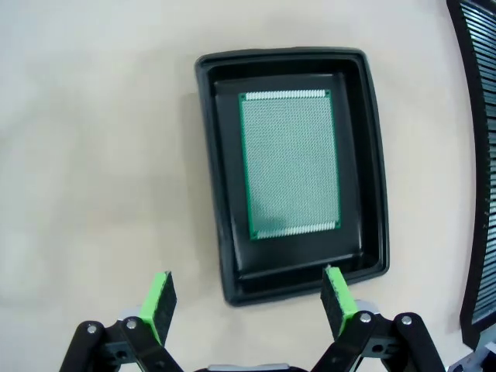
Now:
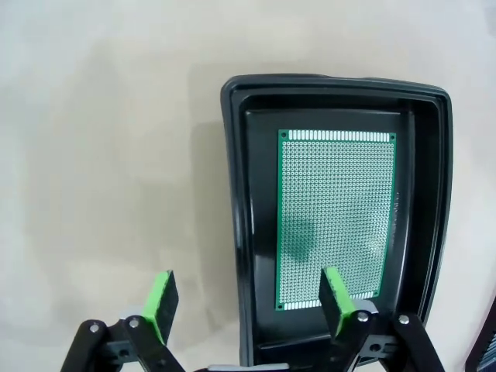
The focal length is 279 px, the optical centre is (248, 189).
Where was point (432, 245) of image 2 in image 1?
[377, 174]
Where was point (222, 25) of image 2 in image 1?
[195, 28]
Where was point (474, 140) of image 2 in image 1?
[410, 96]
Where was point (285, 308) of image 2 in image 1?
[258, 236]
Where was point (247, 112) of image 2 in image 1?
[215, 83]
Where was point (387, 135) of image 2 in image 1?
[323, 91]
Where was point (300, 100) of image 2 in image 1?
[250, 69]
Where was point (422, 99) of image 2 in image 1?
[343, 58]
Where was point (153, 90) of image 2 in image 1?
[149, 74]
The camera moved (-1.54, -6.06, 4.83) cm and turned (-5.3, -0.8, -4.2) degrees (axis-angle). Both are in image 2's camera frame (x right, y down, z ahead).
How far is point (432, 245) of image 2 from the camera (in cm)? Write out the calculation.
Match in image 1: (377, 174)
Lens distortion: too large to triangulate
Estimated depth ≈ 15.5 cm
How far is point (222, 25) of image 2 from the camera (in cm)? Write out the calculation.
Match in image 1: (195, 28)
Lens distortion: too large to triangulate
Estimated depth ≈ 14.3 cm
